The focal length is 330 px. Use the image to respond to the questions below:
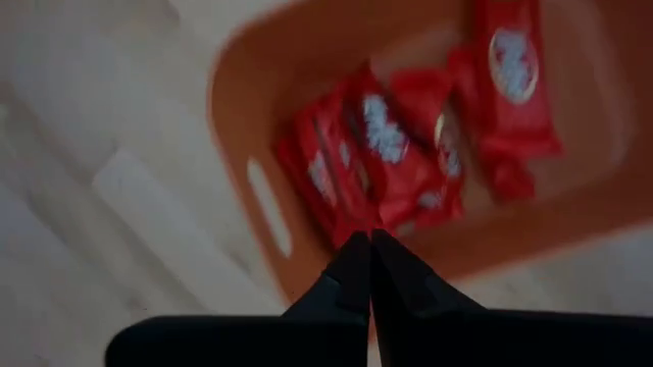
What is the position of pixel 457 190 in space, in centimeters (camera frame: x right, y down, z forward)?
(7.4, 0.2, 19.1)

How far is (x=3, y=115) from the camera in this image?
0.792 feet

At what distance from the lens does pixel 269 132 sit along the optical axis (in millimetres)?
206

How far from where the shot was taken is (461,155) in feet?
0.64

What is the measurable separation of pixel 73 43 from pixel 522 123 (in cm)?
28.9

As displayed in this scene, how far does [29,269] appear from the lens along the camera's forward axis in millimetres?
258

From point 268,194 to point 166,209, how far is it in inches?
3.14

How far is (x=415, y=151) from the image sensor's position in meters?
0.18

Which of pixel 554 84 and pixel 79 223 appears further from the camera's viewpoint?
pixel 79 223

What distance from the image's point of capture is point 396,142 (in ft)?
0.60

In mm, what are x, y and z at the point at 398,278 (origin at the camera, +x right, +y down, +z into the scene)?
(15, 20, 70)

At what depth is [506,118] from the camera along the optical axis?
170mm

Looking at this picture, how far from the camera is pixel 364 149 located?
0.19 m

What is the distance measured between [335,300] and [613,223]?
20.7 centimetres

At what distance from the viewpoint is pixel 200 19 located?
8.27 inches

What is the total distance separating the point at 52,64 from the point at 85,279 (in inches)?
6.27

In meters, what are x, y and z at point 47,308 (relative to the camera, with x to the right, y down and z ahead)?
(-0.225, 0.097, 0.261)

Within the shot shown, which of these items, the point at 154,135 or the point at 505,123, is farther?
the point at 154,135

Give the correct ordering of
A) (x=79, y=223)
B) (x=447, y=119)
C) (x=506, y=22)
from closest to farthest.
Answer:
(x=506, y=22) < (x=447, y=119) < (x=79, y=223)

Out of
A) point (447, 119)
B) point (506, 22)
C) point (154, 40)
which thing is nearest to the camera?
point (506, 22)

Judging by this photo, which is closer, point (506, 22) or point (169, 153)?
point (506, 22)

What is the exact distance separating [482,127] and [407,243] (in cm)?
8.0

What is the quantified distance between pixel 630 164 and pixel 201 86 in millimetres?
261
